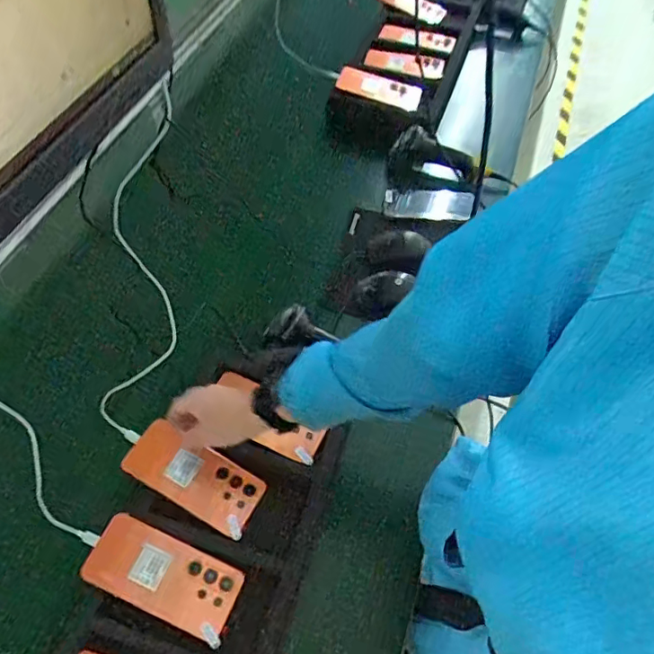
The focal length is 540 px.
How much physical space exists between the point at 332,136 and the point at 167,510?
0.679m

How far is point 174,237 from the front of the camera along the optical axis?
0.708 m

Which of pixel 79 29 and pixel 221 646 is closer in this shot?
pixel 79 29

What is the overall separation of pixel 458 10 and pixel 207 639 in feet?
4.469

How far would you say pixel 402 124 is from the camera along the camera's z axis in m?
0.998

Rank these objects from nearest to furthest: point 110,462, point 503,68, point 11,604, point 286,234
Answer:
point 11,604
point 110,462
point 286,234
point 503,68

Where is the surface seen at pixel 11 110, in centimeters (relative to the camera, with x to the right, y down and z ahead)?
(-20.5, -14.1, 34.8)

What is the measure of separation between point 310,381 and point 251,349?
0.962 feet

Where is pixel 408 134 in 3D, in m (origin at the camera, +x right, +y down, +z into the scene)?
(0.154, -0.365, 1.014)

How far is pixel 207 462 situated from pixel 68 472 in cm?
16.2

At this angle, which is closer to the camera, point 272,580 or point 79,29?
point 79,29

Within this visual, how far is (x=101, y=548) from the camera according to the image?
599 mm

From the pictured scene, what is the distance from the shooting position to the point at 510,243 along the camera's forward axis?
35.4 centimetres

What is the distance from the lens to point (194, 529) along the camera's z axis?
2.101ft

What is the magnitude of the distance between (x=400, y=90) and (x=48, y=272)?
77.4 cm

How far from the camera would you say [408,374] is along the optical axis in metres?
0.461

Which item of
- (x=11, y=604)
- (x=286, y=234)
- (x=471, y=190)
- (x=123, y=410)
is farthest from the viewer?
(x=471, y=190)

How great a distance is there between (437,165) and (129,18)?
69.4 centimetres

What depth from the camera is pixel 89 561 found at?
0.590 m

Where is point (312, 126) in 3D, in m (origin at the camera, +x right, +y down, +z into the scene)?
(-0.026, -0.356, 0.949)

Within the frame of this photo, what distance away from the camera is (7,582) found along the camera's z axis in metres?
0.564

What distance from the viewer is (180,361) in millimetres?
759

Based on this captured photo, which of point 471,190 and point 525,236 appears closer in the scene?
point 525,236
